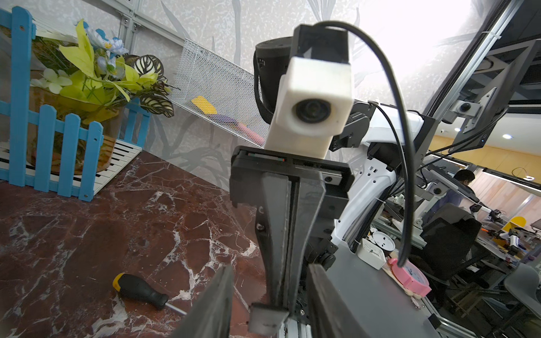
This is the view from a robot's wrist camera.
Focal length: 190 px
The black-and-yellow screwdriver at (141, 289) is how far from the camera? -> 29.6 cm.
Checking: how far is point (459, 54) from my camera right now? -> 59.1 cm.
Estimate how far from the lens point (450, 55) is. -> 59.3 cm.
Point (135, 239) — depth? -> 38.5 cm.
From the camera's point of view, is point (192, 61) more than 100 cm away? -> No.
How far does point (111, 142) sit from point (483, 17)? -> 108.5 cm.
